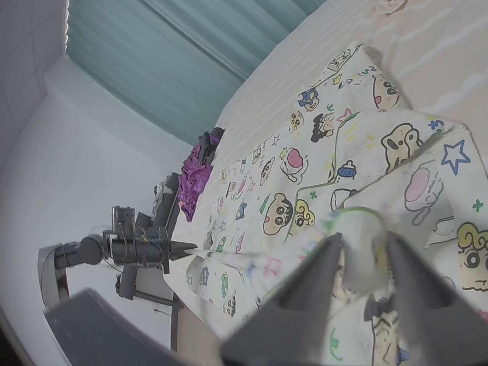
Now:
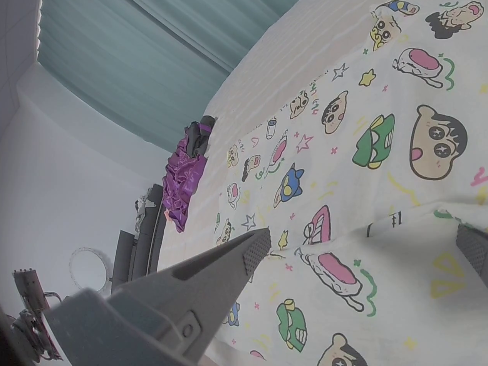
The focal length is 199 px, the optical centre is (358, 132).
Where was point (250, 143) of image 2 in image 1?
[233, 171]
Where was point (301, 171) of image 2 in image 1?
[245, 204]
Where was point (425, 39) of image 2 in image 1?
[305, 140]
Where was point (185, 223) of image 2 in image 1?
[192, 215]
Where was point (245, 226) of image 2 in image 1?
[220, 228]
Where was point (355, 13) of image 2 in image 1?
[306, 77]
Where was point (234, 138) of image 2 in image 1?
[228, 160]
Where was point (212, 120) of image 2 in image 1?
[221, 131]
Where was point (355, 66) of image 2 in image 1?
[282, 139]
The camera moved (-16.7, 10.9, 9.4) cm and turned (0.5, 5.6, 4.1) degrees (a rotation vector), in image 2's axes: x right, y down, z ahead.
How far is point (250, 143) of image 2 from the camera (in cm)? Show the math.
In image 1: (233, 171)
Lens distortion: too large to triangulate
Depth by eye ≈ 33.4 cm
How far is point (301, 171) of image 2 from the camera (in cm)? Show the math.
In image 1: (245, 204)
Lens distortion: too large to triangulate
Depth by eye ≈ 21.2 cm
